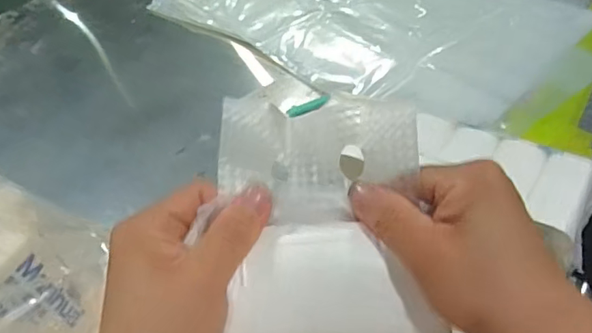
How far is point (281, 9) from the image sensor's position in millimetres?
1202

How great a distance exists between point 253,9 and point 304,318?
1.068 metres

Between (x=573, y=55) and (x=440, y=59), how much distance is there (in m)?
0.248

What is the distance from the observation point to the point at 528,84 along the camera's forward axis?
89.7 cm

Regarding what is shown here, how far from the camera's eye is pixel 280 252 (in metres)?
0.262

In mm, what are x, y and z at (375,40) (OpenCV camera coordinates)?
(164, -261, 1062)

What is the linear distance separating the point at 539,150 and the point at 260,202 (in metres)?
0.505

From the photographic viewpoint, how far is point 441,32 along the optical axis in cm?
103.4

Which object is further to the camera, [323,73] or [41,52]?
[41,52]

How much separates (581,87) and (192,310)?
838 mm

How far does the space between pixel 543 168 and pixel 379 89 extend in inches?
14.99

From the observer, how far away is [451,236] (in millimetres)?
227

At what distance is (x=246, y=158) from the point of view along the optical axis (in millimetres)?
285

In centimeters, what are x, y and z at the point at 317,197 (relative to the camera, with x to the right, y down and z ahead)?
(1.2, 1.7, 28.5)

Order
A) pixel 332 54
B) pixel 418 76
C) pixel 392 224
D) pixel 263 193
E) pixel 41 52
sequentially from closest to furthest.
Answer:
pixel 392 224 < pixel 263 193 < pixel 418 76 < pixel 332 54 < pixel 41 52

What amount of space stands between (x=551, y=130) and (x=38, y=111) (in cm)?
94.3

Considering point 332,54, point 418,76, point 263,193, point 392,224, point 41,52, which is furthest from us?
point 41,52

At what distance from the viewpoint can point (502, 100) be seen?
0.881 m

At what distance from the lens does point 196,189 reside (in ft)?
0.898

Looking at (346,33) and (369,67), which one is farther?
(346,33)

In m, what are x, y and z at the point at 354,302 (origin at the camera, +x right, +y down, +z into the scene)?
(0.029, 0.066, 0.254)

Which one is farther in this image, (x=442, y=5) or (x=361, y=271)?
(x=442, y=5)

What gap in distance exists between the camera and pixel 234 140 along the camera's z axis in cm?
28.2
